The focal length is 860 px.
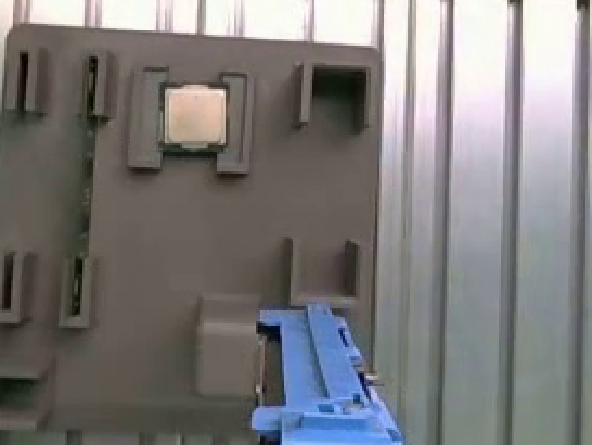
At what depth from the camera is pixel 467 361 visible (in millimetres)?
490

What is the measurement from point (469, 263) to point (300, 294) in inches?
4.22

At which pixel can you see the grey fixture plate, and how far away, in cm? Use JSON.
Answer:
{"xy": [189, 224], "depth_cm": 46.5}

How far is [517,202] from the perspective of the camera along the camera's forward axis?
488 mm

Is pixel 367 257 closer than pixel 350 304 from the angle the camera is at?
No

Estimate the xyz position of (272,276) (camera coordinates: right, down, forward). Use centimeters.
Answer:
(-1.3, 2.9, 47.0)

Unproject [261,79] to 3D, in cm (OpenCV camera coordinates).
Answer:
(-1.9, -7.8, 46.2)

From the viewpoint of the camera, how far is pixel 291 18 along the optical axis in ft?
1.548

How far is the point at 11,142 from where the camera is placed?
45.6 centimetres

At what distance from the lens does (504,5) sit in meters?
0.482

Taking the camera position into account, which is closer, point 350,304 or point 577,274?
point 350,304

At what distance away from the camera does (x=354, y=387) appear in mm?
162

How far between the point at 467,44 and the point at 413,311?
153 millimetres

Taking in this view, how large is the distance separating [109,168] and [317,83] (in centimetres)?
12.2

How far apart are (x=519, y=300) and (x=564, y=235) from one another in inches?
1.77

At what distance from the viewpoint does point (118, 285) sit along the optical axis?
464mm

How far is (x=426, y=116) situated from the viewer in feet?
1.580
